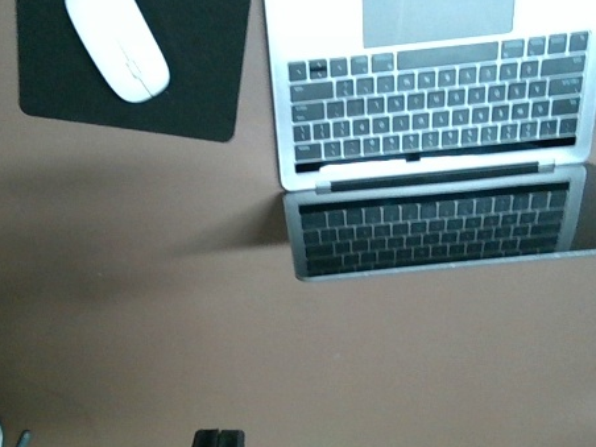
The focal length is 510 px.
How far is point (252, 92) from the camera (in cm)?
47.9
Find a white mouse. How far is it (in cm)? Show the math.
Location: (103, 9)
Endpoints: (87, 50), (144, 21)
Span in the image = sqrt((144 - 87)^2 + (50 - 21)^2) = 64 px
Physical span: about 5.5 cm
Distance = focal length * physical span / span in the image = 510 * 5.5 / 64 = 43.8 cm
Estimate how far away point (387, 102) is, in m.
0.477
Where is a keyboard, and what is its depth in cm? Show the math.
Location: (451, 99)
Endpoints: (291, 116), (581, 87)
Span in the image = sqrt((581 - 291)^2 + (116 - 87)^2) = 291 px
Physical span: about 27.2 cm
Distance = focal length * physical span / span in the image = 510 * 27.2 / 291 = 47.7 cm
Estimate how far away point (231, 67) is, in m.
0.471
